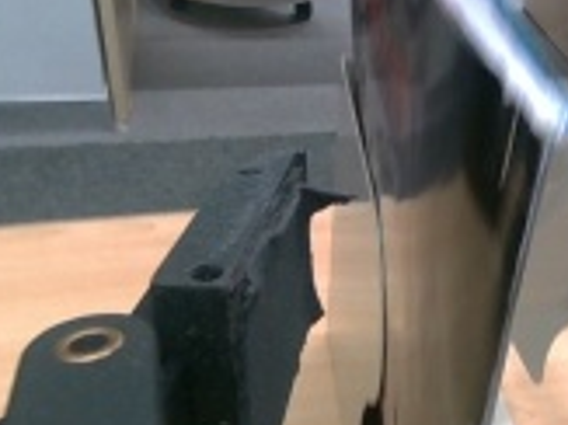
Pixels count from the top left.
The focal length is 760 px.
1. I need to know which of the surface at (175,130) and the surface at (566,290) is farther from the camera.
the surface at (175,130)
2. how far away is the surface at (175,130) from the surface at (566,290)
Give it in feet. Say it as you would aloud.
five feet
3. camera to the surface at (130,47) distance pls
Give it in feet. Say it as you would aloud.
six feet
